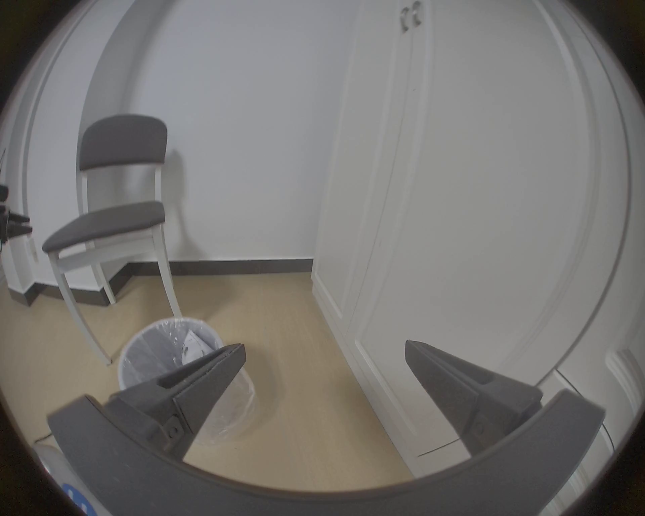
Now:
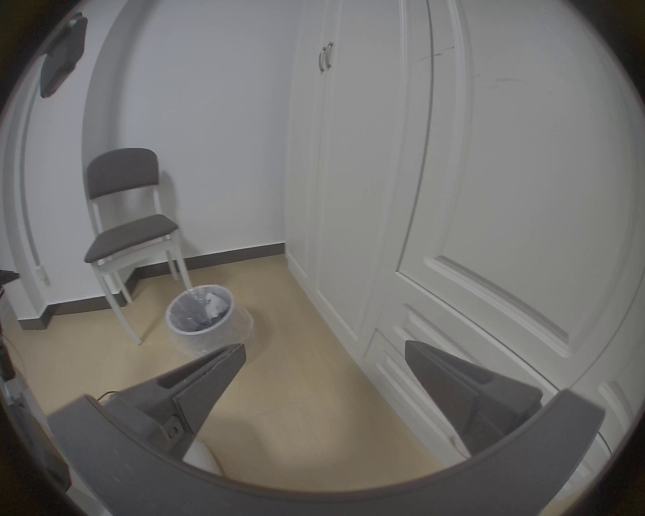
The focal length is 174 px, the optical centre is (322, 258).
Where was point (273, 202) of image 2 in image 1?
[305, 207]
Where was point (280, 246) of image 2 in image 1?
[306, 263]
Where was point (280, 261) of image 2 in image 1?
[303, 282]
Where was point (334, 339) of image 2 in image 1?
[370, 413]
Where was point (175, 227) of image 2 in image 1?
[162, 220]
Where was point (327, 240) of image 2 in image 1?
[398, 277]
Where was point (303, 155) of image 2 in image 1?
[363, 140]
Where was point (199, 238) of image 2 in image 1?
[205, 238]
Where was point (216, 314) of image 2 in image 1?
hidden
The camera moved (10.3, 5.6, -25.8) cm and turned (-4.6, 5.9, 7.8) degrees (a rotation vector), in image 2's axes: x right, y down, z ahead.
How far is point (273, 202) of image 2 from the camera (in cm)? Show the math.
Same point in image 1: (305, 207)
Lens distortion: small
Without the rotation = (305, 207) rotated by (4.6, -5.9, -7.8) degrees = (278, 195)
Parallax in y = 195 − 202 = -7 px, too small to triangulate
Estimated depth ≈ 113.1 cm
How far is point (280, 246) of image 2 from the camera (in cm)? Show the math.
Same point in image 1: (306, 263)
Lens distortion: small
Without the rotation = (306, 263) rotated by (4.6, -5.9, -7.8) degrees = (288, 252)
Parallax in x = 288 − 280 = 8 px, too small to triangulate
Estimated depth ≈ 130.5 cm
